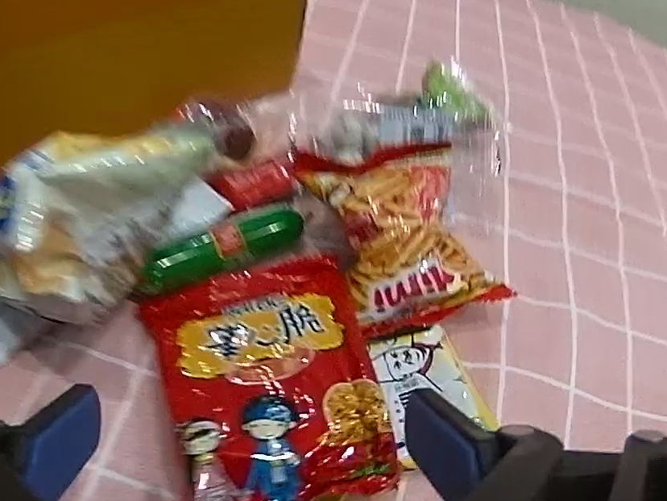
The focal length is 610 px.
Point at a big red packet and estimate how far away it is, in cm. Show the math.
Position in the image: (263, 387)
Opposite edges: (172, 422), (374, 382)
Apparent size = sqrt((374 - 172)^2 + (422 - 382)^2) = 206 px
Real size ≈ 7.4 cm
Depth = focal length * real size / apparent size = 610 * 7.4 / 206 = 21.9 cm
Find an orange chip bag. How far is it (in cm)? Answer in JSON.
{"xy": [391, 226], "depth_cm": 24.5}
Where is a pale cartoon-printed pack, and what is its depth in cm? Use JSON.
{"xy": [416, 371], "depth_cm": 23.8}
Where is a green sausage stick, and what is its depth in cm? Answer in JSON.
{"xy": [223, 246], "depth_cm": 26.8}
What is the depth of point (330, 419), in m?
0.202
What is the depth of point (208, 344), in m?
0.233
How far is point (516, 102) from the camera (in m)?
0.390
